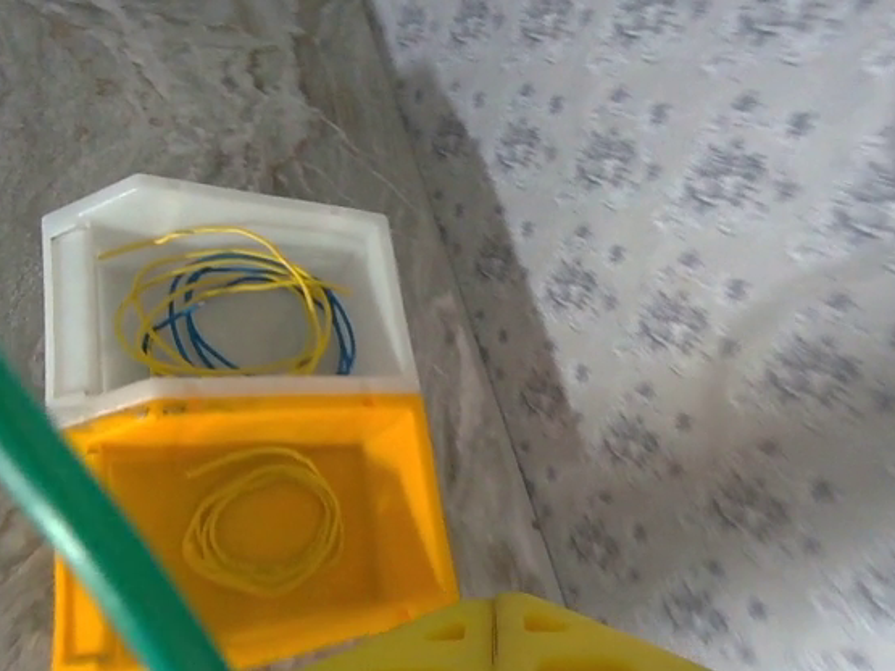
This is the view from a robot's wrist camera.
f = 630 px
| range the white bin at x=344, y=245 to the yellow bin at x=391, y=576 (centimeters) | 20.6 |
| the white bin at x=344, y=245 span (centimeters) | 18.4 |
| the yellow bin at x=391, y=576 distance from lens (centimeters) | 37.7 |
| the white bin at x=344, y=245 depth estimate (centimeters) | 39.7 |
